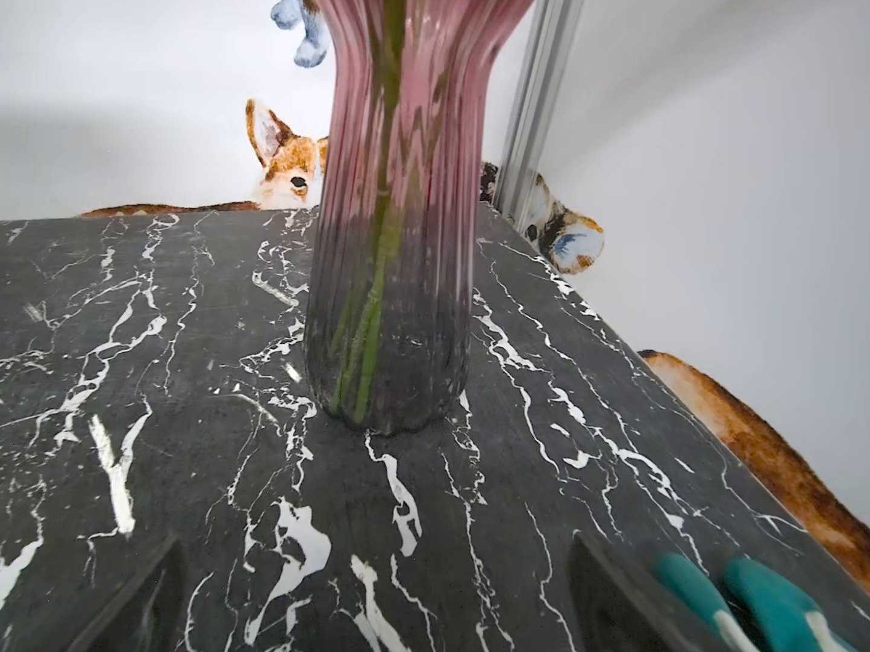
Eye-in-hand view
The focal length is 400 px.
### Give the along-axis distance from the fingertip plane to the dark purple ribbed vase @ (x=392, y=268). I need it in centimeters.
11.0

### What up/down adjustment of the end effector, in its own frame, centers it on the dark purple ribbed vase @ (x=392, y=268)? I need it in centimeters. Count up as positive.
2.6

